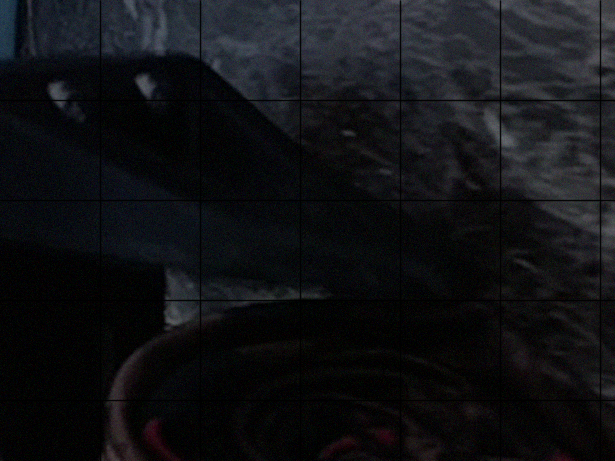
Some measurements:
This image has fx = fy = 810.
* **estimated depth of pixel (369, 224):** 11.5 cm
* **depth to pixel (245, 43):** 16.7 cm
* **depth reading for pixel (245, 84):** 16.9 cm
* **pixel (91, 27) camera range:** 24.5 cm
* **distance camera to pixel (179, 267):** 10.8 cm
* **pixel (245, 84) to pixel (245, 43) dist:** 0.9 cm
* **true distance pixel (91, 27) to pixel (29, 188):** 15.2 cm
